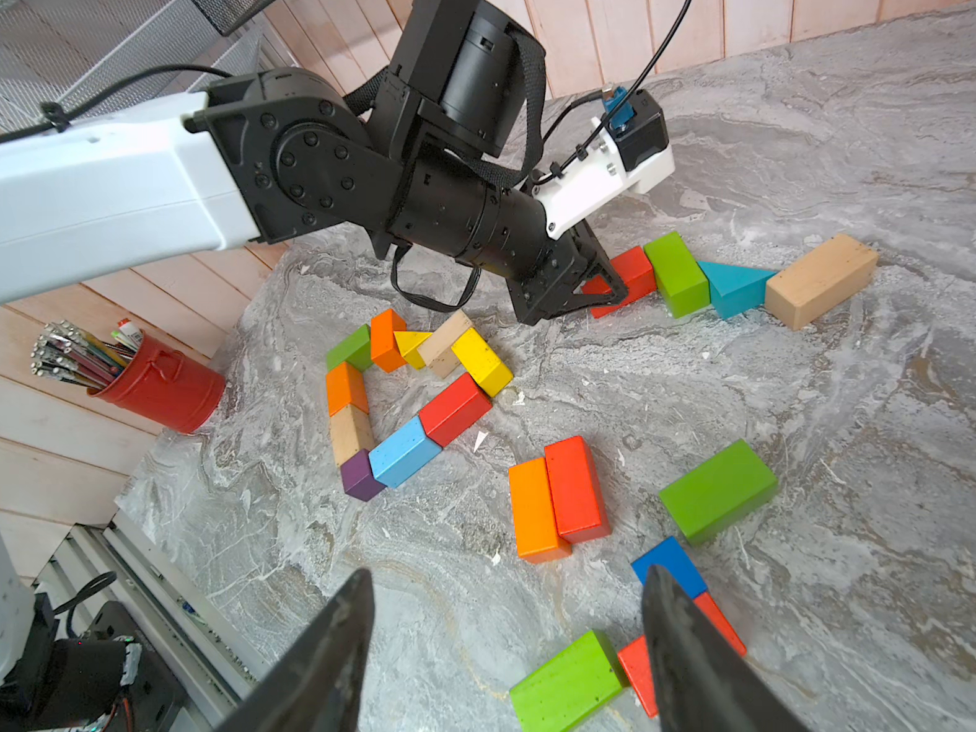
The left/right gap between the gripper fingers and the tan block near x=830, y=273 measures 21.2 cm right.
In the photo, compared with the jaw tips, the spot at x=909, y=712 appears lower.
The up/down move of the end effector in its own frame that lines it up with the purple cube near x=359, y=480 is 16.9 cm down.
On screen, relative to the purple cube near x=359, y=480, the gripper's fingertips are lower.
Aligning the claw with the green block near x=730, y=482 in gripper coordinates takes 12.9 cm right and 8.5 cm down.
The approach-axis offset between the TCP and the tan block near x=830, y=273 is 21.1 cm.
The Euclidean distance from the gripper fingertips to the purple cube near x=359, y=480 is 31.0 cm.
